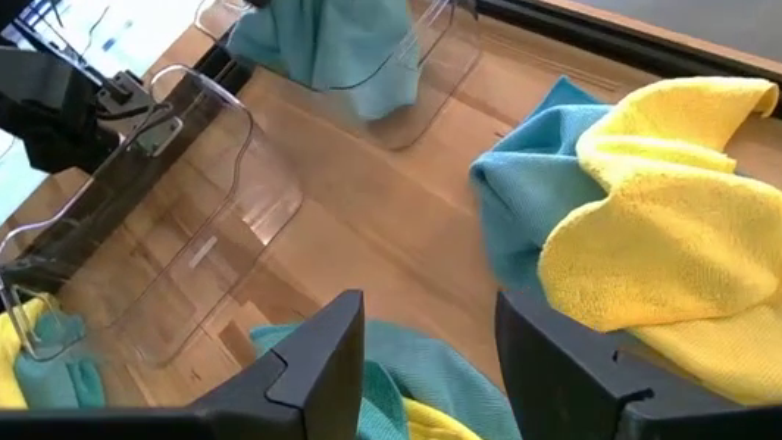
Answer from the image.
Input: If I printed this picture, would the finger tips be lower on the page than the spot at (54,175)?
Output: yes
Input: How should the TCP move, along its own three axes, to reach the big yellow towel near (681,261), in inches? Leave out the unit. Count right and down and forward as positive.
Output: [6.2, 2.3, 6.1]
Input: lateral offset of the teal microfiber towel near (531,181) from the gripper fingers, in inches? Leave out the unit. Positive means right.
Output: 3.3
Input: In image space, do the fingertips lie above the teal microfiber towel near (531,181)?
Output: no
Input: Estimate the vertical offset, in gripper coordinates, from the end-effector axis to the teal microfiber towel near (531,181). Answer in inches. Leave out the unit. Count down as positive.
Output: 1.2
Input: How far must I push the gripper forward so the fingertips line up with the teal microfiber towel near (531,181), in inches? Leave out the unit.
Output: 8.6
